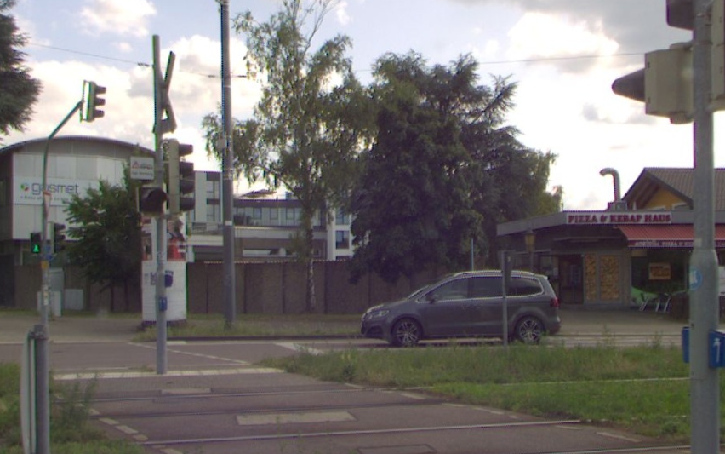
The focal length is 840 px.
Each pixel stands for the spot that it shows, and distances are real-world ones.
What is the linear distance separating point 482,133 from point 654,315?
94.9 ft

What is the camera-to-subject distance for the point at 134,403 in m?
10.2

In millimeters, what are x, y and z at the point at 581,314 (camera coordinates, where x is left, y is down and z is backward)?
(-8696, 3353, -33092)

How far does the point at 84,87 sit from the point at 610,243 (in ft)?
76.9

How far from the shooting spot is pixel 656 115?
16.9ft

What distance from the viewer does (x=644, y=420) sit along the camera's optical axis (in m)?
8.65

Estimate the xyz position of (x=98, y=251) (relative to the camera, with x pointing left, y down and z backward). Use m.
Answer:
(12.13, 1.12, -38.35)

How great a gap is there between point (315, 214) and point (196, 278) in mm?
9194

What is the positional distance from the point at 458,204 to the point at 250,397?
21846mm

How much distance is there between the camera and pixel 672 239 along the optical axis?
1288 inches

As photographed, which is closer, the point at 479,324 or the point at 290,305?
the point at 479,324

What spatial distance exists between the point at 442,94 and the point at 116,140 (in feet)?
79.0

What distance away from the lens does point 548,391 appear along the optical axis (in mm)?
10927

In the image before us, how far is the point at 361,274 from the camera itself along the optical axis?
105 ft

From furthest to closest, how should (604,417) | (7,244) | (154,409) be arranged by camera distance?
(7,244)
(154,409)
(604,417)

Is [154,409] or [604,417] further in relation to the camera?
[154,409]

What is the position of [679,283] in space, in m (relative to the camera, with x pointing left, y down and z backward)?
(-15.09, 2.60, -39.68)

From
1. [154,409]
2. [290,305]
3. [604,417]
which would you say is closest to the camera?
[604,417]

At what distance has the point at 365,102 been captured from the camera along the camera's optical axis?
106 feet

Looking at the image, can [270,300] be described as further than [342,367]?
Yes

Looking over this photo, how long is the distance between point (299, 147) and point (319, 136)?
109 centimetres

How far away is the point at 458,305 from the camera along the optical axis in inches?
764

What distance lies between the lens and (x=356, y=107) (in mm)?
32607
